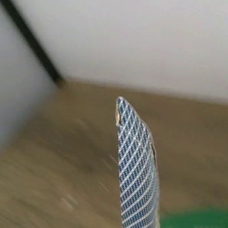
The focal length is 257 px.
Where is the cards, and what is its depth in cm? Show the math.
Location: (136, 173)
Edge pixels: (118, 171), (157, 169)
Span in the image = √((157 − 118)² + (171 − 169)²) = 39 px
True span ≈ 1.4 cm
Depth = focal length × true span ÷ span in the image = 257 × 1.4 ÷ 39 = 9.2 cm
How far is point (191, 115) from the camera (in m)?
0.600
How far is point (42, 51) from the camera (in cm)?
83.0
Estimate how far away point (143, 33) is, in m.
0.578
